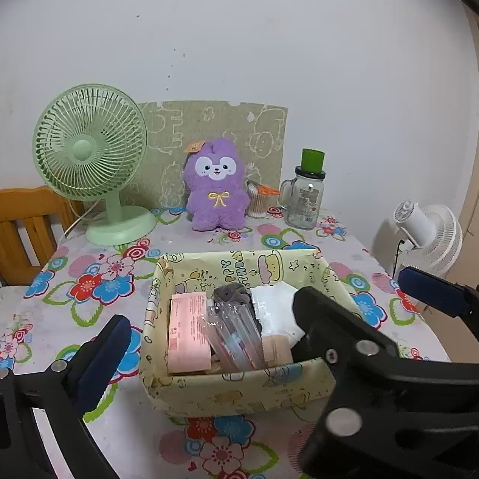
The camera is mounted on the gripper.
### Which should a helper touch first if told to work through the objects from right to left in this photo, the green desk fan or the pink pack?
the pink pack

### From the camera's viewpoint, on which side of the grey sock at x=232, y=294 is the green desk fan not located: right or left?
right

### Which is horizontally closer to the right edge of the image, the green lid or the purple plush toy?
the green lid

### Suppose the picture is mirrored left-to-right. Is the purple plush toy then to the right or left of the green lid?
right

